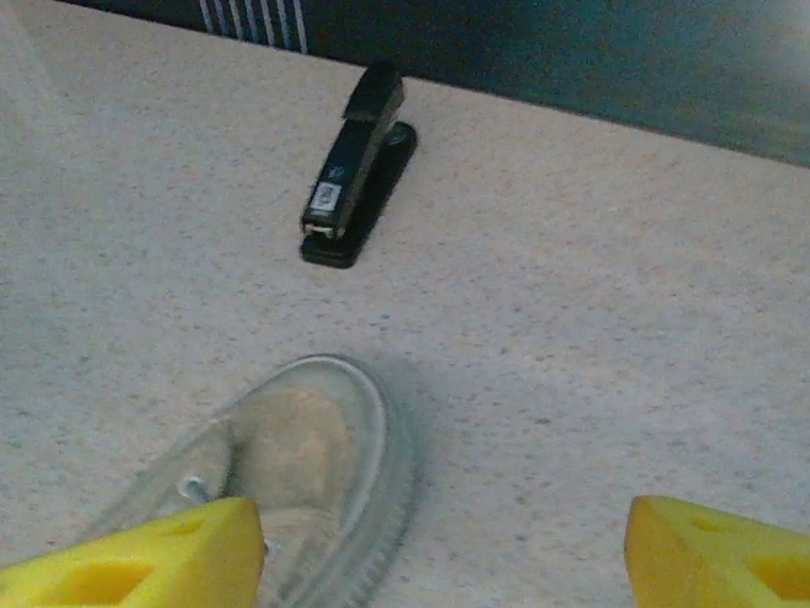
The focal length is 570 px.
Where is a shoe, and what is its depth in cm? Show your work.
Position in the image: (311, 446)
Opposite edges: (201, 431), (369, 594)
Size in pixels = sqrt((369 - 201)^2 + (594 - 431)^2) = 234 px
True size ≈ 10.0 cm
Distance from the camera = focal length * true size / size in pixels = 570 * 10.0 / 234 = 24.4 cm
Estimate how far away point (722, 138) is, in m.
0.443
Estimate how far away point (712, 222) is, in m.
0.387
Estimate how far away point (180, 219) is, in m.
0.389
